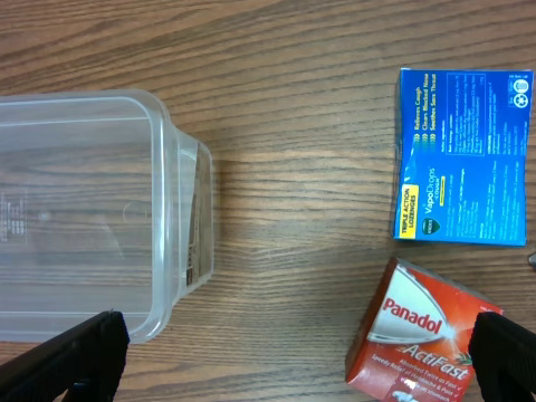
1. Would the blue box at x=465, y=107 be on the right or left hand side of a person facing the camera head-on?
Left
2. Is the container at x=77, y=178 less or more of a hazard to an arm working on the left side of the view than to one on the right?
More
